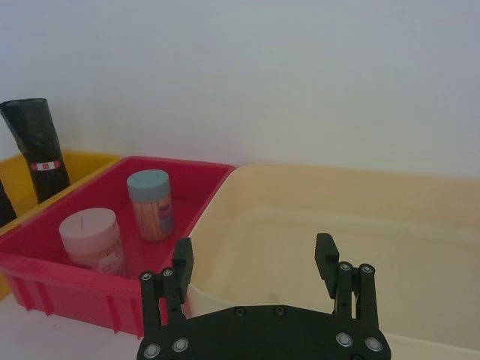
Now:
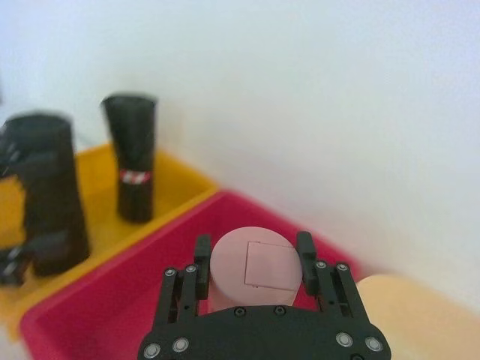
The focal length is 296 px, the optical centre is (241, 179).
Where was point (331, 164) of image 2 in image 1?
[191, 101]
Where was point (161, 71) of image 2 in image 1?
[42, 81]
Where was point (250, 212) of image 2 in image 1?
[151, 162]
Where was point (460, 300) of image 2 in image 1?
[297, 156]
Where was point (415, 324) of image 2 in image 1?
[279, 183]
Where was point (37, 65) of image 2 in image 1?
out of view
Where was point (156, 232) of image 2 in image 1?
[77, 189]
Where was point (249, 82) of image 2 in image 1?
[115, 65]
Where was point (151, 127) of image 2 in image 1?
[47, 119]
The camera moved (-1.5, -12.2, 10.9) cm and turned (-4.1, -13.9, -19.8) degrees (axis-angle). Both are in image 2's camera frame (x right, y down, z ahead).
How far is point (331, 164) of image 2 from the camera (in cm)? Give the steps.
In image 1: (191, 101)
Lens distortion: small
With the camera's turn undone = (191, 101) rotated by (4.1, 13.9, 19.8) degrees = (295, 78)
Shift in y = 78 - 164 = -86 px
Pixels from centre = 78 - 179 = -101 px
Depth = (focal length * move down - pixels from centre * move ahead) / shift = (296 * (-12.2) - (-101) * 10.9) / (-86) = (-3611.2 - (-1100.9)) / (-86) = -2510.3 / (-86) = 29.2 cm
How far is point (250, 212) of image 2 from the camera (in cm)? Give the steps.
In image 1: (151, 162)
Lens distortion: small
With the camera's turn undone = (151, 162) rotated by (4.1, 13.9, 19.8) degrees = (238, 125)
Shift in y = 125 - 212 = -87 px
Pixels from centre = 125 - 179 = -54 px
Depth = (focal length * move down - pixels from centre * move ahead) / shift = (296 * (-12.2) - (-54) * 10.9) / (-87) = (-3611.2 - (-588.6)) / (-87) = -3022.6 / (-87) = 34.7 cm
